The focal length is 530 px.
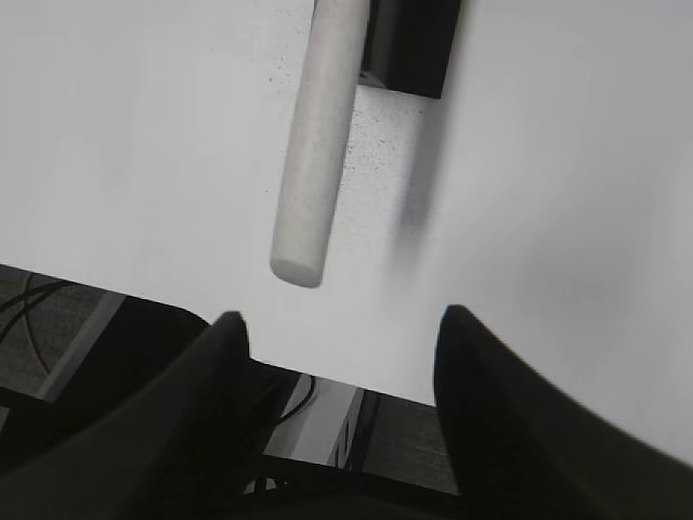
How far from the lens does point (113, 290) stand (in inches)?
14.17

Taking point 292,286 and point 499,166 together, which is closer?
point 499,166

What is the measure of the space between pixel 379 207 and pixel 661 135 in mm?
158

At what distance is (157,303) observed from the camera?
0.37m

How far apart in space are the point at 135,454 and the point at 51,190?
1.093 feet

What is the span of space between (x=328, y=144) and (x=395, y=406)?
3.835ft

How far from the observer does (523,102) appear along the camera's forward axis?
29.7 centimetres

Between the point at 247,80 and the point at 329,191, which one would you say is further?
the point at 247,80

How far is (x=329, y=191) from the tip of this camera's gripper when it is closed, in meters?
0.07

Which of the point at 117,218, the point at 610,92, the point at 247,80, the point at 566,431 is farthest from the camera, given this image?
the point at 117,218

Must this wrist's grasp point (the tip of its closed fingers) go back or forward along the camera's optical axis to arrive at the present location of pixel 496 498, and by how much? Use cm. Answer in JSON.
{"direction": "back", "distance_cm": 3.9}

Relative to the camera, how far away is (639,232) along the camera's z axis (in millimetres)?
304

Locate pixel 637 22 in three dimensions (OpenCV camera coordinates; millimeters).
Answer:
(151, -114, 281)

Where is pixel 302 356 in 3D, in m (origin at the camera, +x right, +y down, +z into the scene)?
(-0.030, 0.077, 0.351)

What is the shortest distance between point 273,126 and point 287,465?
9.67 inches

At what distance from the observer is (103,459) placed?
6.7cm

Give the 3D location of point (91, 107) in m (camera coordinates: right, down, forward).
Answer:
(-0.160, -0.082, 0.334)

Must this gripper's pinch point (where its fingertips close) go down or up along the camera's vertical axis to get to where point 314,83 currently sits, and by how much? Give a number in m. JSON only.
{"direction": "up", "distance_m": 0.075}

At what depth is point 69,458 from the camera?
0.07m

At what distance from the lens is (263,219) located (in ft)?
1.09

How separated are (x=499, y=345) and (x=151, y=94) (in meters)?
0.29

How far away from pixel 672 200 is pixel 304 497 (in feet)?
0.98

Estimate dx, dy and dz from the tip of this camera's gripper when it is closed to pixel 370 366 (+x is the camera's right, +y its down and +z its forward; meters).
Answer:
(0.016, 0.057, 0.224)

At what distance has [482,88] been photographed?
29.9 centimetres

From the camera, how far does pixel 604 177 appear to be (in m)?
0.30

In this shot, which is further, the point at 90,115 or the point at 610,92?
the point at 90,115

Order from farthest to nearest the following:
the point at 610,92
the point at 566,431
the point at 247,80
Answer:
the point at 247,80, the point at 610,92, the point at 566,431
